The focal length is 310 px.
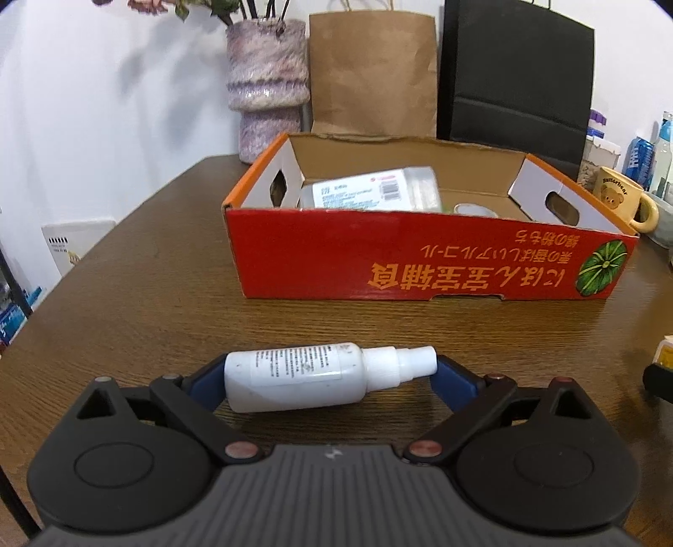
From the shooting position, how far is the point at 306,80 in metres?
0.427

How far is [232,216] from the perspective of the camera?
173 mm

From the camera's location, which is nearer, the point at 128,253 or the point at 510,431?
the point at 510,431

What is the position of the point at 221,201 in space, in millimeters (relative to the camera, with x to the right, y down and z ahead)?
(-140, -97, 359)

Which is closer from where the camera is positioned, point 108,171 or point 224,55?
point 224,55

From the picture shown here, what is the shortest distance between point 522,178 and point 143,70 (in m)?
0.732

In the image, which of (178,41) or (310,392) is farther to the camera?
(178,41)

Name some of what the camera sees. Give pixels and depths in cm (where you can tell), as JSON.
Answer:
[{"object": "clear labelled bottle", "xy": [370, 194]}, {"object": "white plastic spray bottle", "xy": [295, 381], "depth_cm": 12.0}, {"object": "brown wooden counter", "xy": [126, 295], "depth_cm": 21.9}]

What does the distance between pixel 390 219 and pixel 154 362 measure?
16.8 centimetres

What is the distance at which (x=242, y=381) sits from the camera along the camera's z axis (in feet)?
0.388

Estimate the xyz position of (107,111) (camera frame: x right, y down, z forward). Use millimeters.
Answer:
(-531, -394, 508)

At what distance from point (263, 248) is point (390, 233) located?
0.250ft

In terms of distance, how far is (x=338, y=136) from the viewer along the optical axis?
35.2 centimetres

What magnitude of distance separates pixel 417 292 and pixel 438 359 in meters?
0.081

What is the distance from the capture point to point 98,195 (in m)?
0.646

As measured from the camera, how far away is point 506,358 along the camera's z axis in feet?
0.566

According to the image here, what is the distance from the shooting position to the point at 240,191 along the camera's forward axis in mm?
191

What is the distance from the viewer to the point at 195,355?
6.90 inches
